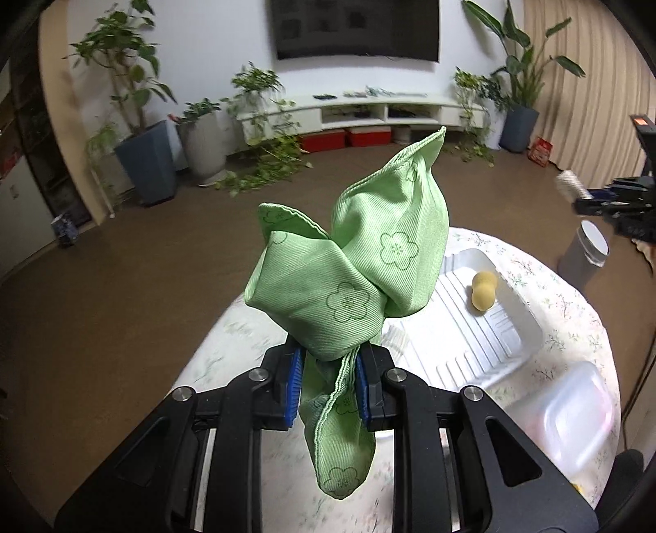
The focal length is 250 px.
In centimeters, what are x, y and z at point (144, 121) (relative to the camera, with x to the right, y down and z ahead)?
(-121.6, -94.8, 117.7)

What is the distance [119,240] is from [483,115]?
2.992 m

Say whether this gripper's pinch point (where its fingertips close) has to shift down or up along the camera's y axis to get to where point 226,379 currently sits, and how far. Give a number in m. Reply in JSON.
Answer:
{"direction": "down", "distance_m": 0.105}

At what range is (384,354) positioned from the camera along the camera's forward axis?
0.090 meters

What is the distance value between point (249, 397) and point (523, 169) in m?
2.540

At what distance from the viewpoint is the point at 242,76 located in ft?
3.980

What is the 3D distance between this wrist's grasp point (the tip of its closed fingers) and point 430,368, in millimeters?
199

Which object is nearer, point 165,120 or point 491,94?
point 165,120

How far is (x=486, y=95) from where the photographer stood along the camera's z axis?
1.541 metres

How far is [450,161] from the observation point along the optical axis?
164.0cm

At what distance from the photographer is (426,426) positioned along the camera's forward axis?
0.053m

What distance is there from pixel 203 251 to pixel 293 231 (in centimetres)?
117.6

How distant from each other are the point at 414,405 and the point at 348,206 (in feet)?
0.235

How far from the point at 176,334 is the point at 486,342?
0.982 meters

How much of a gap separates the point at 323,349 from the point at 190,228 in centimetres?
140.3

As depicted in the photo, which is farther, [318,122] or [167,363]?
[318,122]

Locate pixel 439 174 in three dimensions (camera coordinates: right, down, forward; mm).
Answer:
(755, -578, 1489)

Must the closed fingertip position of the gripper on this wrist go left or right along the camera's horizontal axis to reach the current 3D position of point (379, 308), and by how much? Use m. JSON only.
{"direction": "right", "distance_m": 0.019}

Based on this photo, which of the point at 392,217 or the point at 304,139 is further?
the point at 304,139

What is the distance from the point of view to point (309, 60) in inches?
54.98

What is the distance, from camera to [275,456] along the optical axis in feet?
0.655

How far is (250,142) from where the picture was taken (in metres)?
1.403

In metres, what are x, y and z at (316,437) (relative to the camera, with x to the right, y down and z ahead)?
(-0.004, 0.071, 0.084)

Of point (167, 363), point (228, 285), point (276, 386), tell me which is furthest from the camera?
point (228, 285)

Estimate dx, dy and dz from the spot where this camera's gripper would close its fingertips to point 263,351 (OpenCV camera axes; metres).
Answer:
(-0.076, 0.074, 0.158)

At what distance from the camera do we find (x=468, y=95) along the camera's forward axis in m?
1.506

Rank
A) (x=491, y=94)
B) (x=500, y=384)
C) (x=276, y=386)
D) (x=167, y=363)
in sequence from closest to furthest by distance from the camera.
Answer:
1. (x=276, y=386)
2. (x=500, y=384)
3. (x=167, y=363)
4. (x=491, y=94)
